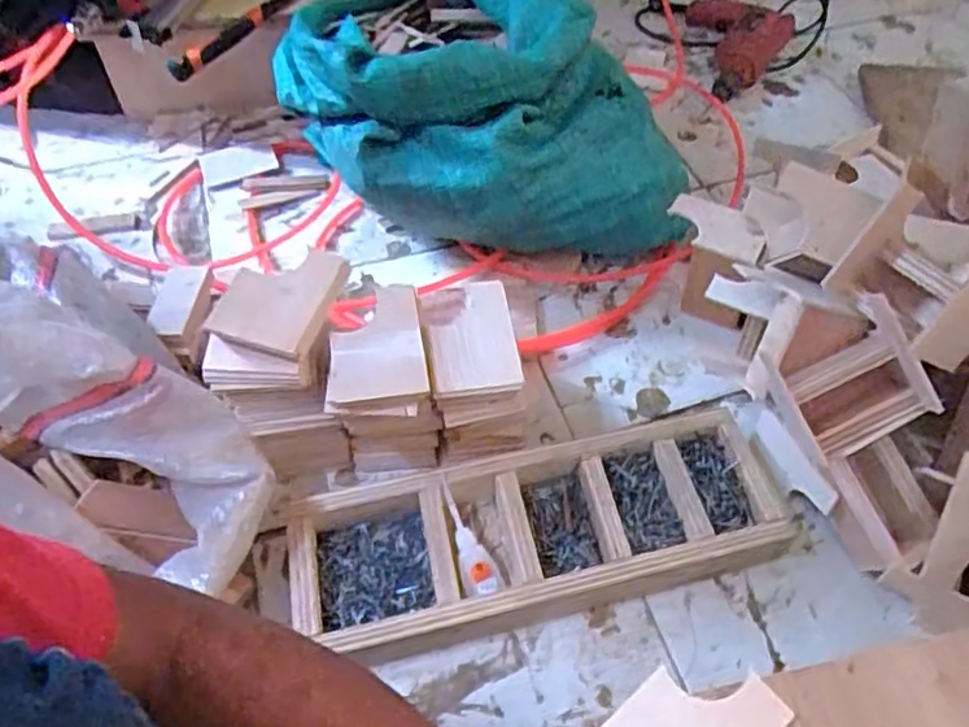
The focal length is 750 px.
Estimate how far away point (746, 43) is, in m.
1.088
